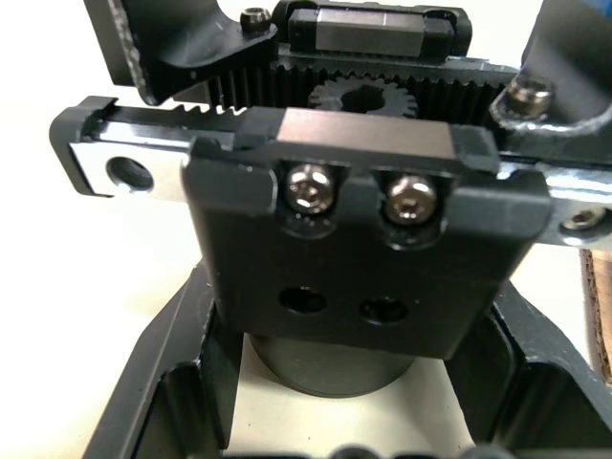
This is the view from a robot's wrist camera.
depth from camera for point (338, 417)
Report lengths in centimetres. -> 8.5cm
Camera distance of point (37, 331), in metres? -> 0.094m
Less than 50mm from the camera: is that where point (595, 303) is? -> No
